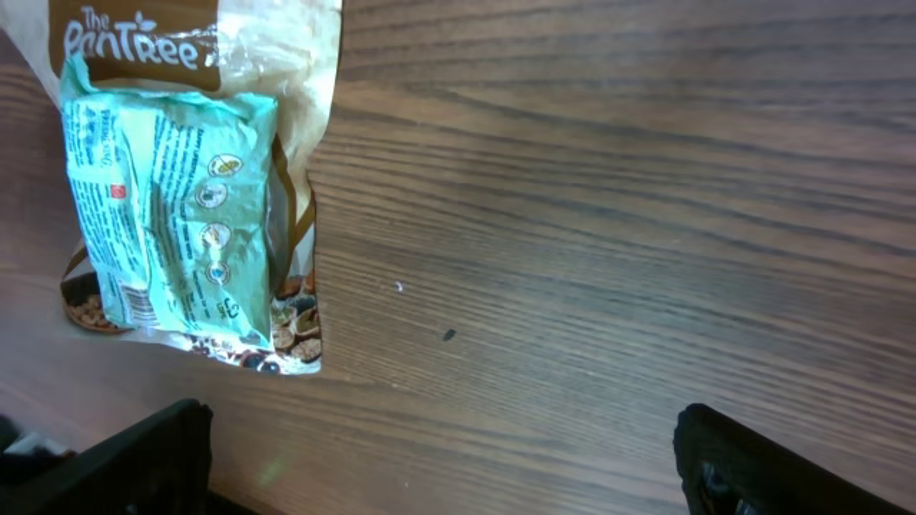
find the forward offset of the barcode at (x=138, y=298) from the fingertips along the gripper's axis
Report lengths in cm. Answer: 10.1
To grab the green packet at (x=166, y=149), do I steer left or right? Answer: left
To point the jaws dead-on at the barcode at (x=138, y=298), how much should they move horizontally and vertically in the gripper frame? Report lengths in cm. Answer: 13.8 to the left; 2.9 down
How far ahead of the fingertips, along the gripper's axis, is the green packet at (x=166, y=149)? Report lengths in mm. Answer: 94
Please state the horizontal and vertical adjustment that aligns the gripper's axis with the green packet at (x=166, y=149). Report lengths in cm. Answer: 10.4 to the left; 3.7 up
